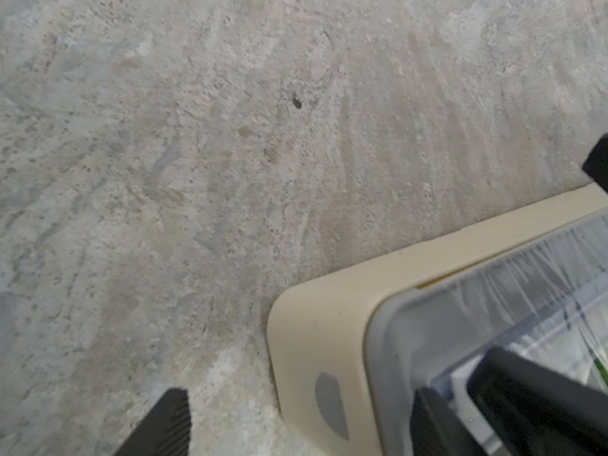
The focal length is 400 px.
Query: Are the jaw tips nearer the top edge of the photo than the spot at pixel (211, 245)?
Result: no
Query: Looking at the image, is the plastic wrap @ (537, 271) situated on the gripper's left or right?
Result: right
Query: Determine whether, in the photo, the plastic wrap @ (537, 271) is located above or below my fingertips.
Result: above
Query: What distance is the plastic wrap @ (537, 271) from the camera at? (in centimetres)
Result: 13.5 cm
